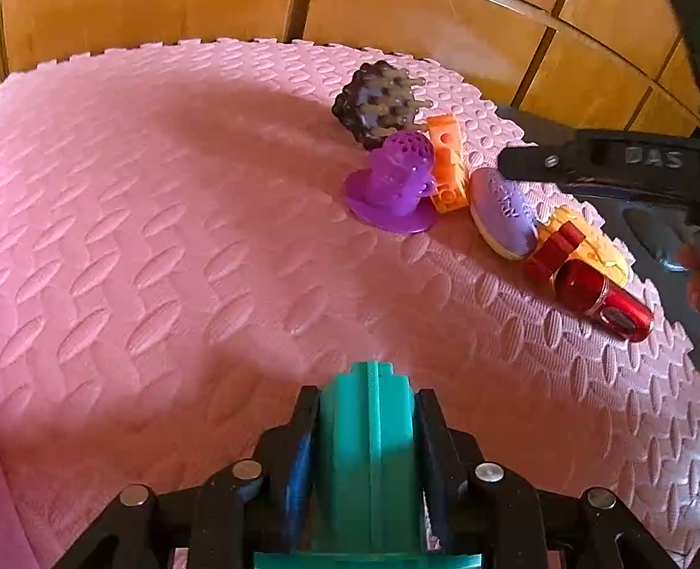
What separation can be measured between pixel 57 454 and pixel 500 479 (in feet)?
0.448

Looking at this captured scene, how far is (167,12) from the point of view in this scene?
310 millimetres

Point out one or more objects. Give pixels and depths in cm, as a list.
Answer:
- dark knobbly ball (378,107): 21.9 cm
- red block (552,249): 18.2 cm
- pink foam mat (153,238): 16.0 cm
- red cylinder (607,304): 17.7 cm

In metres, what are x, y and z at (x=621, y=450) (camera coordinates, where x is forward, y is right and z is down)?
(0.140, 0.136, 0.082)

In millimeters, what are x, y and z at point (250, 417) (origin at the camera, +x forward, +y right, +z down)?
(121, -35, 45)

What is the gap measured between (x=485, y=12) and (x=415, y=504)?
0.577m

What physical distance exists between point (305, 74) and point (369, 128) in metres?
0.147

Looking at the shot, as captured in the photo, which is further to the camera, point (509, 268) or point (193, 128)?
point (193, 128)

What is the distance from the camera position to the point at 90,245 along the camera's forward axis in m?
0.149

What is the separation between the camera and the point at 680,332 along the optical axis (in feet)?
0.704

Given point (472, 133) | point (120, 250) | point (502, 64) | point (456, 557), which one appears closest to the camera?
point (456, 557)

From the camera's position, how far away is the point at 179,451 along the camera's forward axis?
0.352 ft

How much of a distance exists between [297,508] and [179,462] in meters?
0.057

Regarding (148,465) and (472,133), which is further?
(472,133)

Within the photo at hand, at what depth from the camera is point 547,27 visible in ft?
1.436

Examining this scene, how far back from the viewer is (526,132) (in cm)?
41.5

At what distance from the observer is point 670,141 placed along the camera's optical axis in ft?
0.294

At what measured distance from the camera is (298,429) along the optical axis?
0.291 ft
